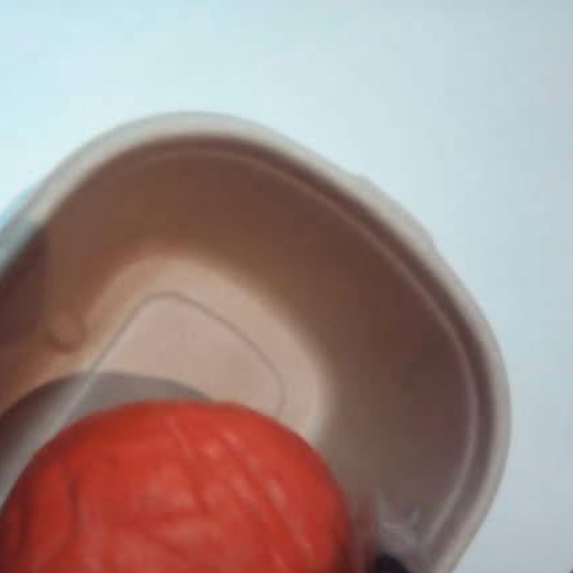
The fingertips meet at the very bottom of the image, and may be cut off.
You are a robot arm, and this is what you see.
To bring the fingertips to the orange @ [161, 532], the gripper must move 0 centimetres to the right, 1 centimetre up and 0 centimetres back.
